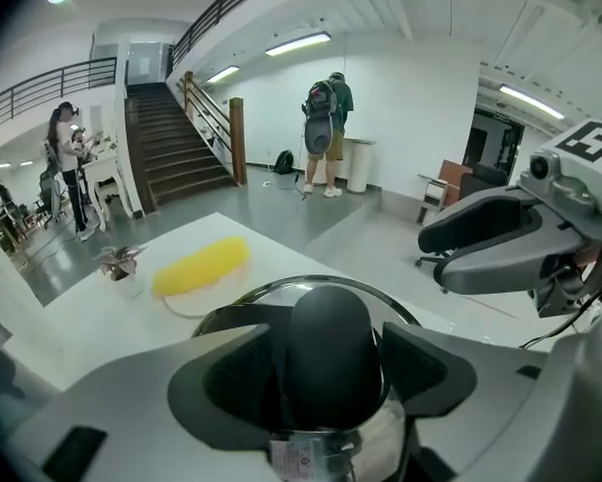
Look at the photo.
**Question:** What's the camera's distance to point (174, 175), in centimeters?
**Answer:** 207.6 cm or so.

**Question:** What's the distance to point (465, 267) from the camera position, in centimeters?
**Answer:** I'd say 6.9 cm.

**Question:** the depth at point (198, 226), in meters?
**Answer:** About 0.422 m from the camera.

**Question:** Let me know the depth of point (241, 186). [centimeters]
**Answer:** 249.2 cm or so.

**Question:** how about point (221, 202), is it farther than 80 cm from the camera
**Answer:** yes

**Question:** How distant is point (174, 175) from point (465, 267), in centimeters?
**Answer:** It's about 291.1 cm.

